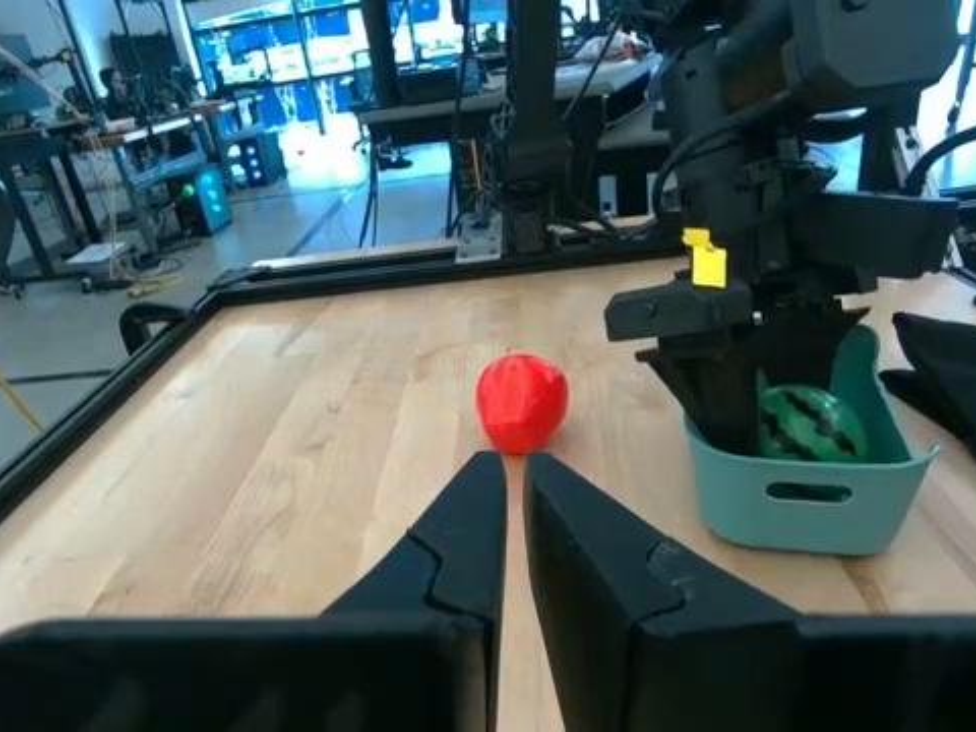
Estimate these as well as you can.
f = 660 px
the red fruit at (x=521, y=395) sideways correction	right 2.9 centimetres
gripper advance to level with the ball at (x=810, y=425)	19.0 centimetres
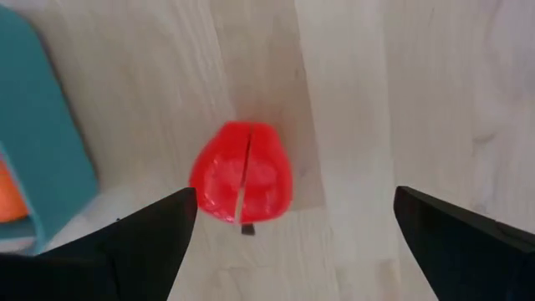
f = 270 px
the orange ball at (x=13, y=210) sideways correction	left 17.7 centimetres
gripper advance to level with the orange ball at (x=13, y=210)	5.5 centimetres
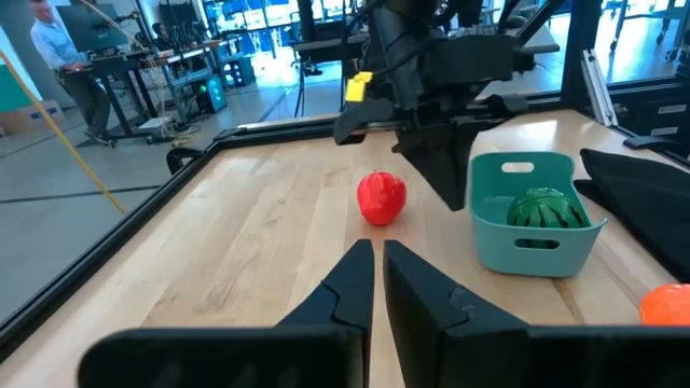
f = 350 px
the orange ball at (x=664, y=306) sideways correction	right 20.1 centimetres
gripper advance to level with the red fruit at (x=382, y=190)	28.9 centimetres
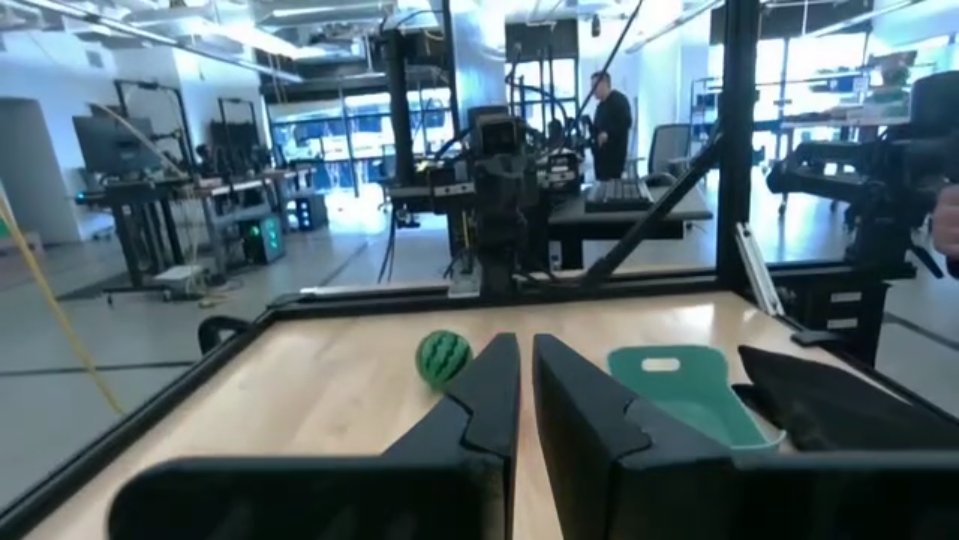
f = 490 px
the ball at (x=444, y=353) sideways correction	left 5.3 centimetres
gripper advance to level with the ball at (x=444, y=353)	35.7 centimetres
